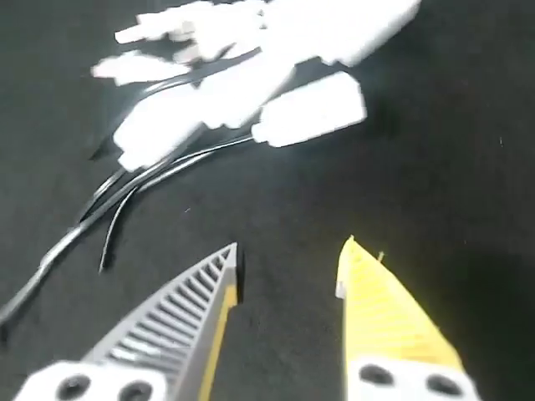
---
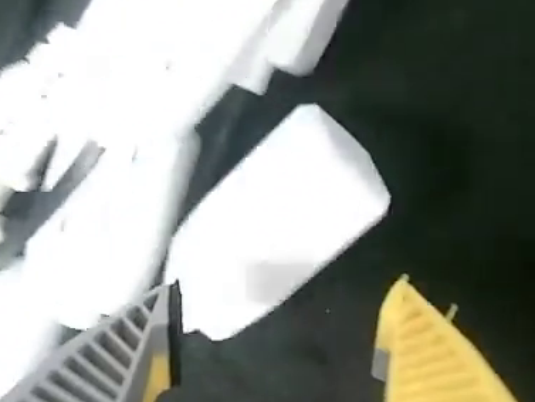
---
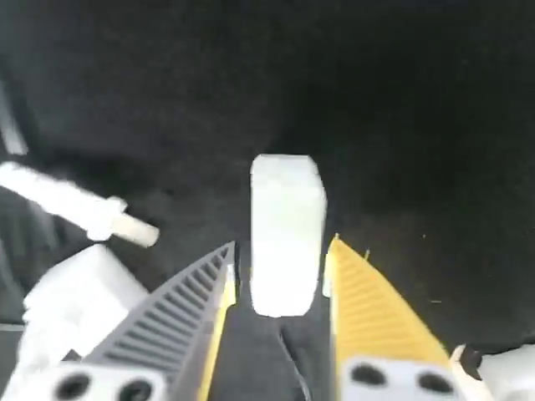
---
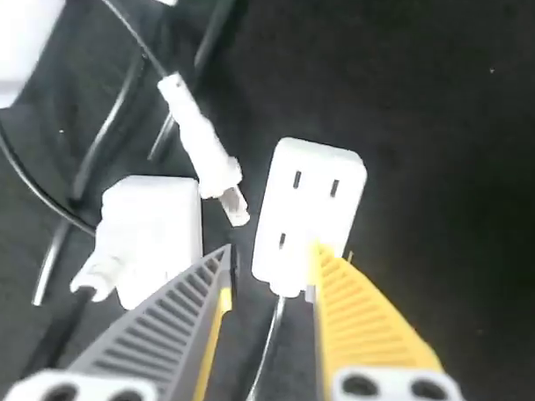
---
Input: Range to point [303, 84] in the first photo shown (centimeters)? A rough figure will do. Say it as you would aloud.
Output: twenty-one centimetres
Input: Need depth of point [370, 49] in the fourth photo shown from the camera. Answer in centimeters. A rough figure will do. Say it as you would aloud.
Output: fourteen centimetres
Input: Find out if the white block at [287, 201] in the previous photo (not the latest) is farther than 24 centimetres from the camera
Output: no
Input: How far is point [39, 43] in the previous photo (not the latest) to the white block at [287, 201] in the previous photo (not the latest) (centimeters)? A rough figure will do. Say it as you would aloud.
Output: ten centimetres
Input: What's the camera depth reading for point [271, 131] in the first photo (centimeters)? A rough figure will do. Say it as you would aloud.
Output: twenty centimetres
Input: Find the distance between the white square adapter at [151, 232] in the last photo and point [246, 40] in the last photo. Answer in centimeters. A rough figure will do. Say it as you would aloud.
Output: seven centimetres
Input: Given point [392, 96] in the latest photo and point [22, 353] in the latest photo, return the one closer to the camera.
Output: point [392, 96] in the latest photo
